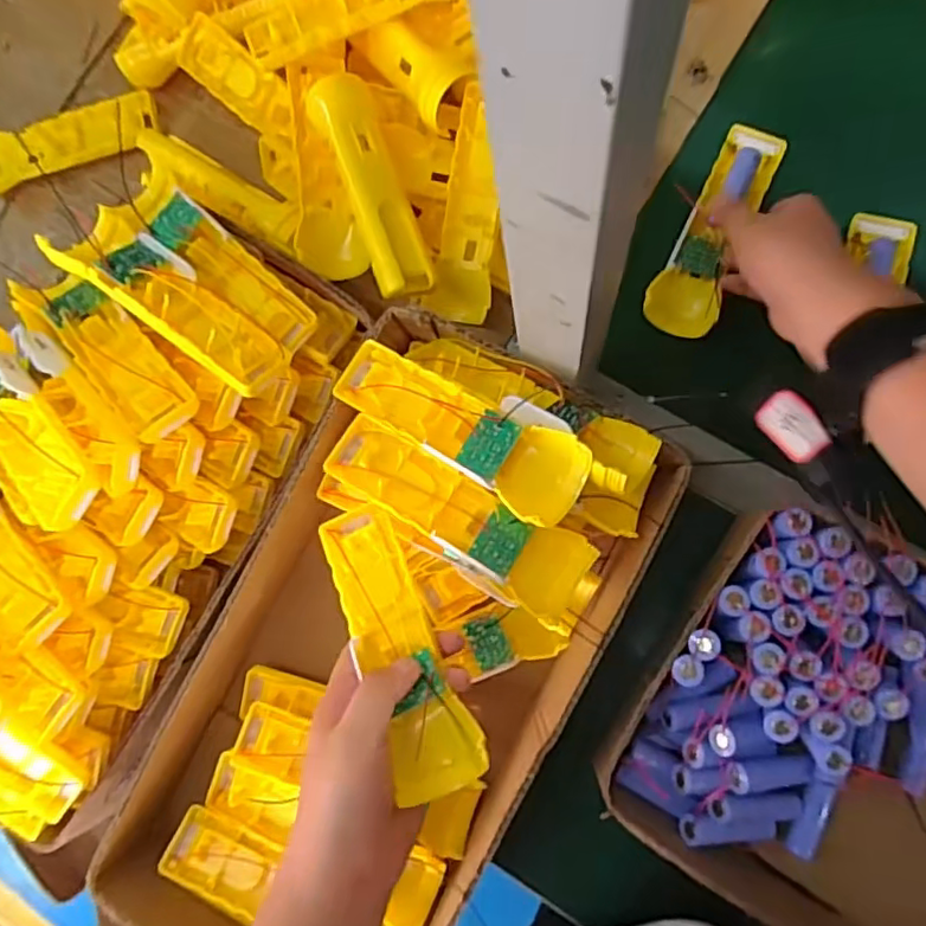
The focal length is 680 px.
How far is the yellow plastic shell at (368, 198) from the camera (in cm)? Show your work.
Edge pixels: (327, 75), (415, 293)
Actual span ≈ 16.3 cm
Span in the image = √((415 − 327)² + (293 − 75)²) = 235 px
Depth = focal length × actual span / span in the image = 680 × 16.3 / 235 = 47.2 cm
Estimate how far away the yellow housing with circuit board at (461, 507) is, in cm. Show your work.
Edge pixels: (328, 456), (588, 602)
Actual span ≈ 17.4 cm
Span in the image = √((588 − 328)² + (602 − 456)²) = 298 px
Depth = focal length × actual span / span in the image = 680 × 17.4 / 298 = 39.7 cm
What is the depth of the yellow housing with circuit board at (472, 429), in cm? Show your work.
Edge pixels: (355, 353), (577, 498)
Actual span ≈ 15.4 cm
Span in the image = √((577 − 355)² + (498 − 353)²) = 265 px
Depth = focal length × actual span / span in the image = 680 × 15.4 / 265 = 39.5 cm
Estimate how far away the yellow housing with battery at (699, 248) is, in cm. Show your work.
Edge pixels: (752, 128), (669, 336)
Actual span ≈ 16.3 cm
Span in the image = √((752 − 669)² + (336 − 128)²) = 224 px
Depth = focal length × actual span / span in the image = 680 × 16.3 / 224 = 49.5 cm
